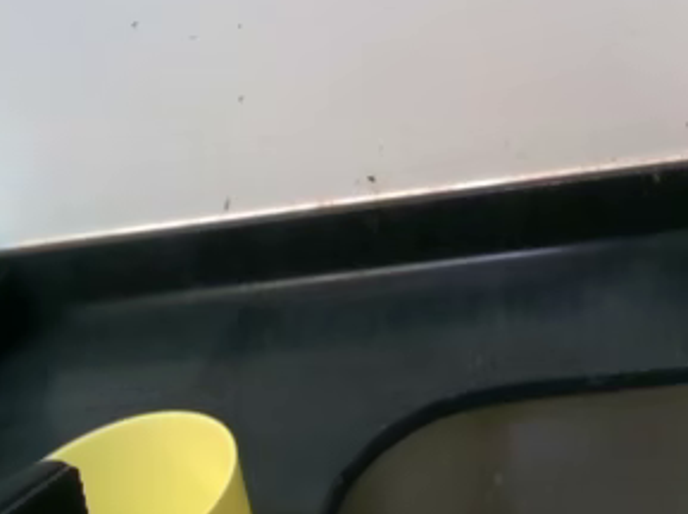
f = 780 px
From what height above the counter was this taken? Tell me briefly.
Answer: The camera is 23.9 centimeters above the counter.
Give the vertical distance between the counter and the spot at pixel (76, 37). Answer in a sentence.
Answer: Measured up from the counter, the spot at pixel (76, 37) is at 17.0 centimeters.
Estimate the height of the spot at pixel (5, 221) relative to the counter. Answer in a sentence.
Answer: Relative to the counter, the height of the spot at pixel (5, 221) is 6.0 centimeters.
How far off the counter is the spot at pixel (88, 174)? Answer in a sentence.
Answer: Relative to the counter, the height of the spot at pixel (88, 174) is 8.5 centimeters.
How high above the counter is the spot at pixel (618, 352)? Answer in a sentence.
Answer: Measured up from the counter, the spot at pixel (618, 352) is at 0.0 centimeters.
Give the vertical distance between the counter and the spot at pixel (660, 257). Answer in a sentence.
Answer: Relative to the counter, the height of the spot at pixel (660, 257) is 0.0 centimeters.
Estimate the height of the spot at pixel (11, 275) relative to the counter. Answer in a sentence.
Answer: Measured up from the counter, the spot at pixel (11, 275) is at 3.0 centimeters.
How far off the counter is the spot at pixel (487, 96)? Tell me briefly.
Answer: The spot at pixel (487, 96) is 9.8 centimeters above the counter.
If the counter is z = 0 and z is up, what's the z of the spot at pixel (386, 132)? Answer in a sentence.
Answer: Measured up from the counter, the spot at pixel (386, 132) is at 8.5 centimeters.
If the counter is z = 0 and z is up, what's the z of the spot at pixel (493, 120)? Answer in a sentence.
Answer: Measured up from the counter, the spot at pixel (493, 120) is at 8.3 centimeters.
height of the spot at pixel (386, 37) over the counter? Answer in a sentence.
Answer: Measured up from the counter, the spot at pixel (386, 37) is at 14.2 centimeters.
